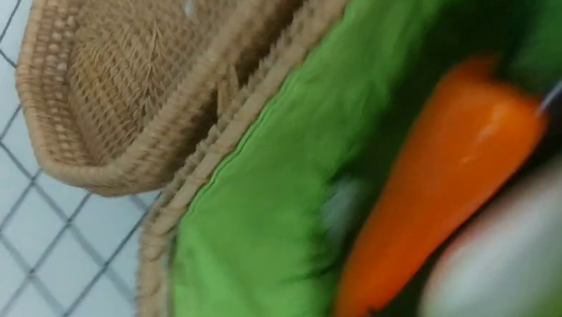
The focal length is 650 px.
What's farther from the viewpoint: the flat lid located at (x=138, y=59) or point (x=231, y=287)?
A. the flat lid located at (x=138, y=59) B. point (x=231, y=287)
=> A.
